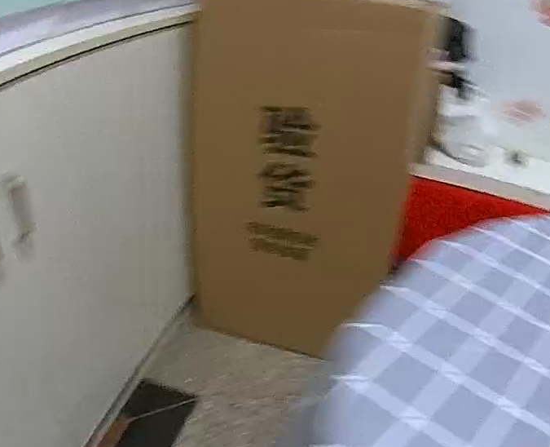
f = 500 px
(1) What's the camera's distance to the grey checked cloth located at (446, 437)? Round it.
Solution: 8 inches.
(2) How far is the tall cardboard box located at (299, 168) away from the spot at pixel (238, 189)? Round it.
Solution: 6 inches.
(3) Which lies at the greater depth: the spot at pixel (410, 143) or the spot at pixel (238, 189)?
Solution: The spot at pixel (238, 189).
